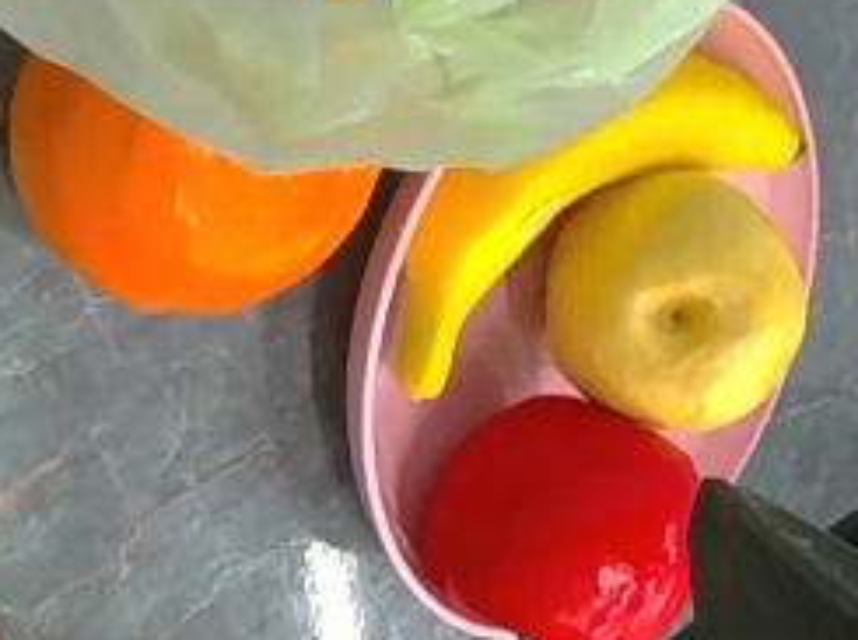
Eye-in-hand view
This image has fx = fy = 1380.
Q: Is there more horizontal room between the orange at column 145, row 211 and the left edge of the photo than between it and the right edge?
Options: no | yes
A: no
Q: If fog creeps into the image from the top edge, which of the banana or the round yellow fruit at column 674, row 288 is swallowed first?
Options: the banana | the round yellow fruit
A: the banana
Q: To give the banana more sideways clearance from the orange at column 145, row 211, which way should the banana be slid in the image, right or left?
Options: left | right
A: right
